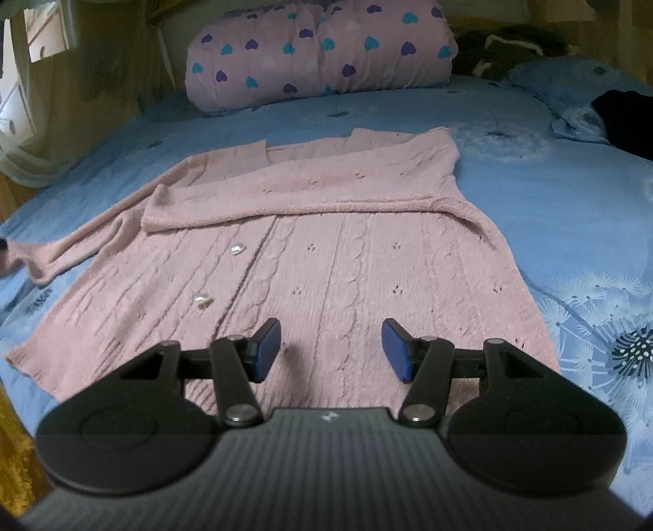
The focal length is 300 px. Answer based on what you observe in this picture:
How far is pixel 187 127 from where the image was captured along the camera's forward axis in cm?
89.7

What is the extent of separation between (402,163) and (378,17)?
62.1 centimetres

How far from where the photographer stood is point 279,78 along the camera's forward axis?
30.99 inches

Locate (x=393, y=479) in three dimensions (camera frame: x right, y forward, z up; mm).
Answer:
(10, 38, -36)

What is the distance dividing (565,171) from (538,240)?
0.175 meters

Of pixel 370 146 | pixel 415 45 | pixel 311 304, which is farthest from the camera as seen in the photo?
pixel 415 45

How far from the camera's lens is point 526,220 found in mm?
240

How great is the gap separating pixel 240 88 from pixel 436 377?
980mm

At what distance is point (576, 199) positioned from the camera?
0.821 feet

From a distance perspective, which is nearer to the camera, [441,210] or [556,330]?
[556,330]

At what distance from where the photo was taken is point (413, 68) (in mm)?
719

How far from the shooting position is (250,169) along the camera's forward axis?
1.401ft

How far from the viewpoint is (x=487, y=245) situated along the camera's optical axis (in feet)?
0.687

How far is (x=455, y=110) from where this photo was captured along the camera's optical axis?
1.812 ft

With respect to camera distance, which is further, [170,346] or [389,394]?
[389,394]

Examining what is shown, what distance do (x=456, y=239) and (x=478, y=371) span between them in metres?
0.157

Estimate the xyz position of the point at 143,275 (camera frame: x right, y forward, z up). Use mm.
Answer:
(-185, 258, -21)

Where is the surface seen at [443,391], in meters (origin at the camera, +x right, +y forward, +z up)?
(0.027, 0.064, -0.033)

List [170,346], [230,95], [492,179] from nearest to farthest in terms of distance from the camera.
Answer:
[170,346] → [492,179] → [230,95]

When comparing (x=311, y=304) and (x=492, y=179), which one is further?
(x=492, y=179)

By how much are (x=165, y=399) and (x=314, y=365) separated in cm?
11.4

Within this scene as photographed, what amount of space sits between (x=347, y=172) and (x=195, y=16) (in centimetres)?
155.3

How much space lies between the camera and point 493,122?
18.11 inches
